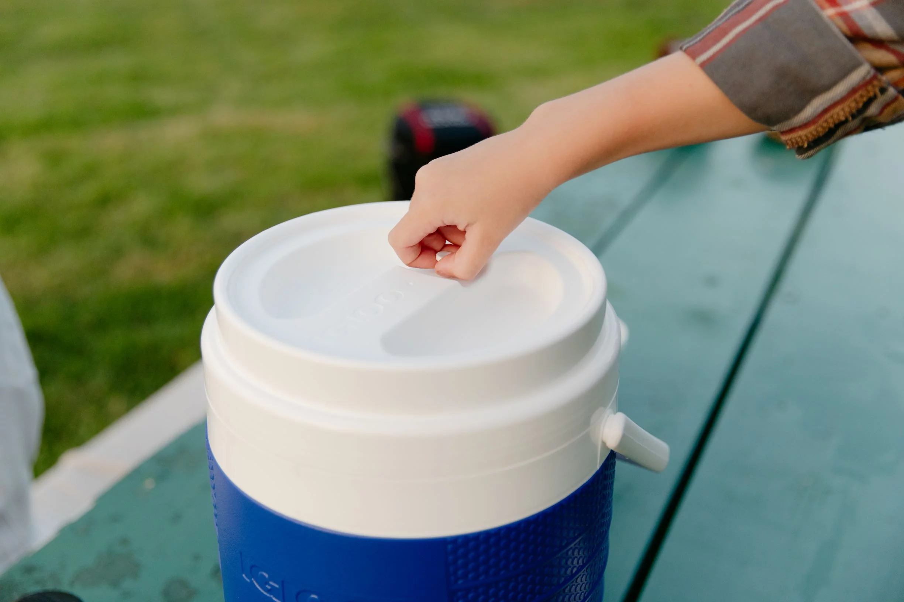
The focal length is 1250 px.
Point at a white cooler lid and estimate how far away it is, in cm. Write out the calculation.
Location: (408, 375)
Edge pixels: (205, 368), (614, 386)
Apparent span = √((614 − 205)² + (386 − 368)²) = 409 px
Actual span ≈ 20.4 cm
Depth = focal length × actual span ÷ apparent span = 1250 × 20.4 ÷ 409 = 62.3 cm
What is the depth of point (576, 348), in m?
0.63
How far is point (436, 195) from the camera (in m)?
0.68
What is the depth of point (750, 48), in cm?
66.6
